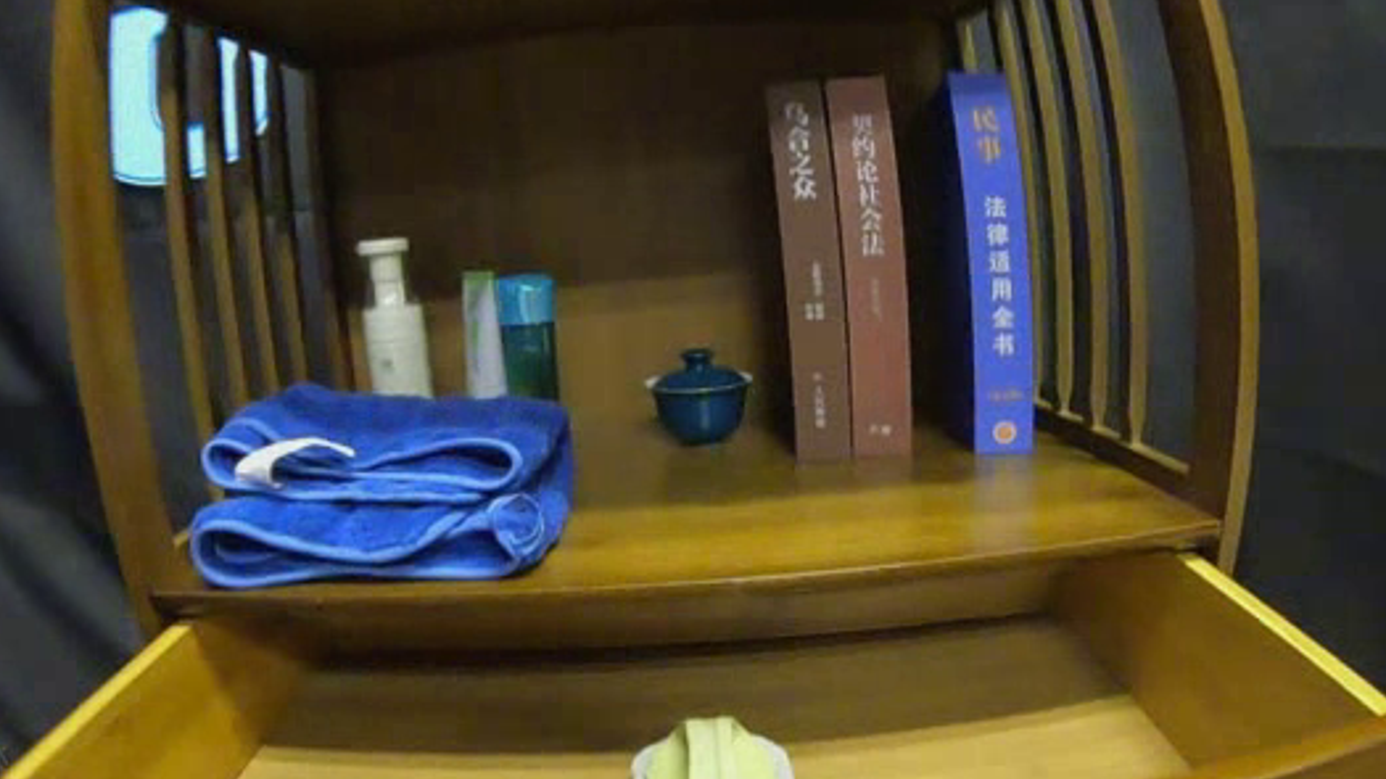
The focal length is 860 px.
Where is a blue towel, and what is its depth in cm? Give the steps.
Location: (447, 450)
Edges: (210, 438), (558, 451)
Span in the image = √((558 − 210)² + (451 − 438)²) = 348 px
True span ≈ 17.3 cm
Depth = focal length × true span ÷ span in the image = 860 × 17.3 ÷ 348 = 42.8 cm
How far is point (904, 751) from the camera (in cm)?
37.5
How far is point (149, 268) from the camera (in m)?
0.95
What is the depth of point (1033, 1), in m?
0.45
